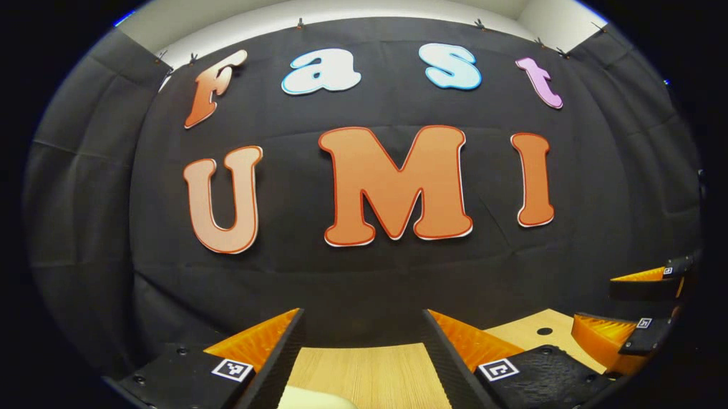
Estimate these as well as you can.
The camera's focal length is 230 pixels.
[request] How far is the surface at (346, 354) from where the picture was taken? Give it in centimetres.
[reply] The surface at (346, 354) sits about 55 cm away.
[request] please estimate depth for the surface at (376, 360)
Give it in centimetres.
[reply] Its depth is about 51 cm.
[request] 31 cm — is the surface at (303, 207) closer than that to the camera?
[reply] No
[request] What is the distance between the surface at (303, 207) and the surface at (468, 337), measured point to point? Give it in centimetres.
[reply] Around 51 cm, point to point.
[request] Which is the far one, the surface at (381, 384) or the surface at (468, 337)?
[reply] I'd go with the surface at (381, 384).
